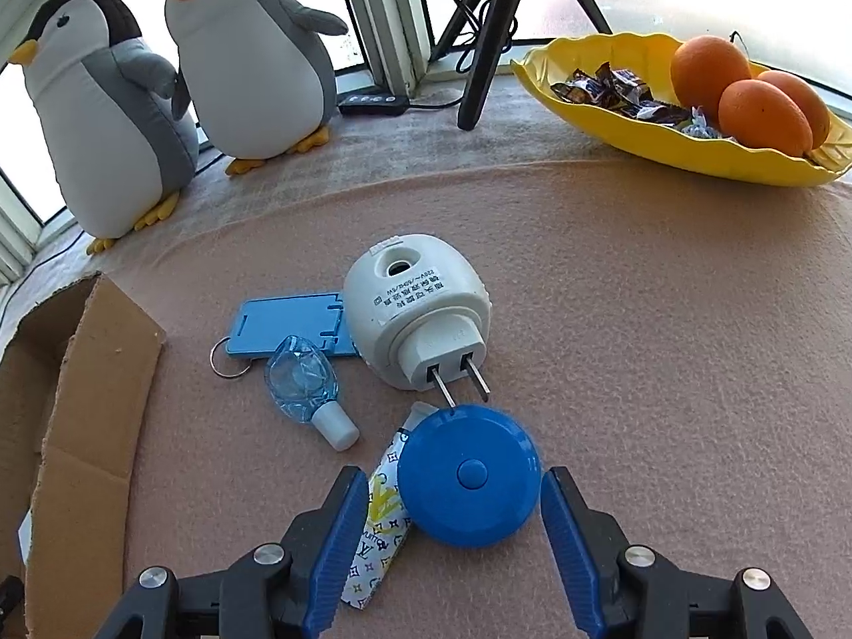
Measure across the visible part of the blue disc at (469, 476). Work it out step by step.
Real size ≈ 4.8 cm
Edges: (469, 405), (469, 546)
Size in pixels = 546 − 405 = 141 px
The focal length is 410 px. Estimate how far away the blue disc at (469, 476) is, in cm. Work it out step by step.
Distance = focal length × real size ÷ size in pixels = 410 × 4.8 ÷ 141 = 14.0 cm
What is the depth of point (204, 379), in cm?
19.2
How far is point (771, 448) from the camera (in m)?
0.130
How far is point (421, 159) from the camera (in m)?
0.258
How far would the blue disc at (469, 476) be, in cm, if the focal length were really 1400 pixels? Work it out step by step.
Distance = focal length × real size ÷ size in pixels = 1400 × 4.8 ÷ 141 = 47.7 cm
